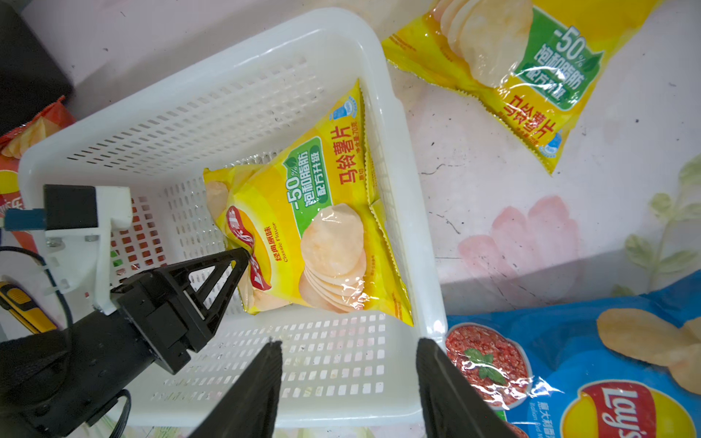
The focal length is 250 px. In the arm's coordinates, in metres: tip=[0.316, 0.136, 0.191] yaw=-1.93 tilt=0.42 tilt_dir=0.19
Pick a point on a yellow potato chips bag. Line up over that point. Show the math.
Yellow potato chips bag: pixel (314, 227)
Going straight down, the gripper lands at: (374, 279)
Error right in the picture ≈ -0.045 m
Error up in the picture ≈ 0.032 m
Picture right, in the arm's axes = (cos(yaw), sin(yaw)) = (cos(-1.93), sin(-1.93)) = (-0.352, -0.936)
Picture up, in the arm's axes = (-sin(yaw), cos(yaw)) = (0.936, -0.352)
Move = error right · picture right + error up · picture up = -0.045 · (-0.352, -0.936) + 0.032 · (0.936, -0.352) = (0.046, 0.031) m
Target = tip + move = (0.316, 0.136) + (0.046, 0.031) = (0.362, 0.167) m
Length of the move = √(0.046² + 0.031²) = 0.055 m
Already lined up (within 0.02 m)? 0.055 ≥ 0.02, so no
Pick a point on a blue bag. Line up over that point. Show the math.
Blue bag: pixel (606, 379)
Going straight down, the gripper lands at: (374, 279)
Error right in the picture ≈ 0.161 m
Error up in the picture ≈ -0.065 m
Picture right, in the arm's axes = (cos(yaw), sin(yaw)) = (cos(-1.93), sin(-1.93)) = (-0.352, -0.936)
Picture up, in the arm's axes = (-sin(yaw), cos(yaw)) = (0.936, -0.352)
Move = error right · picture right + error up · picture up = 0.161 · (-0.352, -0.936) + (-0.065) · (0.936, -0.352) = (-0.118, -0.128) m
Target = tip + move = (0.316, 0.136) + (-0.118, -0.128) = (0.198, 0.008) m
Length of the move = √((-0.118)² + (-0.128)²) = 0.174 m
Already lined up (within 0.02 m)? 0.174 ≥ 0.02, so no
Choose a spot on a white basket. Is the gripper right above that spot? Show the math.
White basket: pixel (227, 94)
Going straight down, the gripper lands at: (374, 279)
Error right in the picture ≈ -0.119 m
Error up in the picture ≈ 0.127 m
Picture right, in the arm's axes = (cos(yaw), sin(yaw)) = (cos(-1.93), sin(-1.93)) = (-0.352, -0.936)
Picture up, in the arm's axes = (-sin(yaw), cos(yaw)) = (0.936, -0.352)
Move = error right · picture right + error up · picture up = -0.119 · (-0.352, -0.936) + 0.127 · (0.936, -0.352) = (0.161, 0.067) m
Target = tip + move = (0.316, 0.136) + (0.161, 0.067) = (0.477, 0.203) m
Length of the move = √(0.161² + 0.067²) = 0.174 m
Lined up (within 0.02 m)? 0.174 ≥ 0.02, so no
